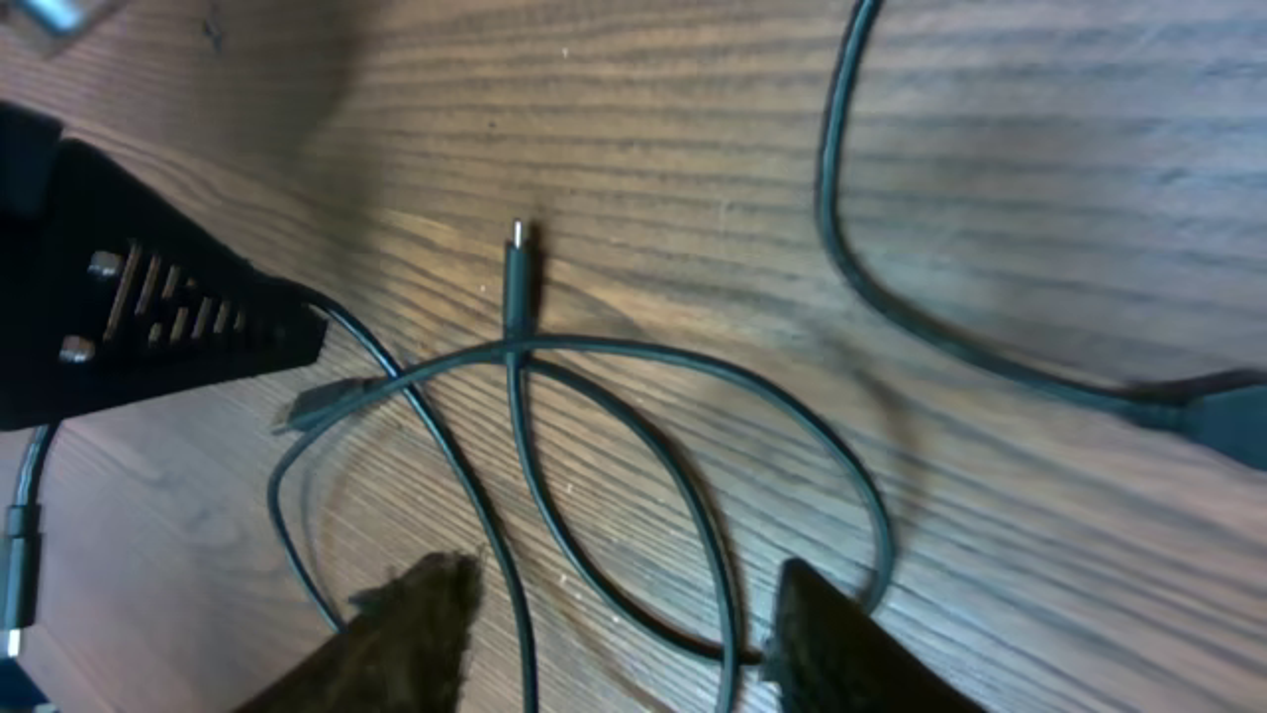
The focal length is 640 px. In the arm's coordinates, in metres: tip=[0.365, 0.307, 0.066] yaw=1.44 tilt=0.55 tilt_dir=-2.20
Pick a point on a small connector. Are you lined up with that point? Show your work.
Small connector: pixel (323, 397)
Going straight down, the gripper lands at: (770, 449)
Offset right in the picture ≈ -0.172 m
Offset up in the picture ≈ -0.008 m, after correcting for the viewing angle (in raw pixels, the point is above the landing spot)
Picture right, in the arm's axes = (cos(yaw), sin(yaw)) = (cos(1.44), sin(1.44)) = (0.130, 0.991)
Picture up, in the arm's axes = (-sin(yaw), cos(yaw)) = (-0.991, 0.130)
Move = offset right * picture right + offset up * picture up = -0.172 * (0.130, 0.991) + (-0.008) * (-0.991, 0.130) = (-0.014, -0.171) m
New position = tip + move = (0.365, 0.307) + (-0.014, -0.171) = (0.351, 0.136) m
Length of the move = sqrt((-0.014)^2 + (-0.171)^2) = 0.172 m
Lined up (within 0.02 m)? 0.172 >= 0.02, so no
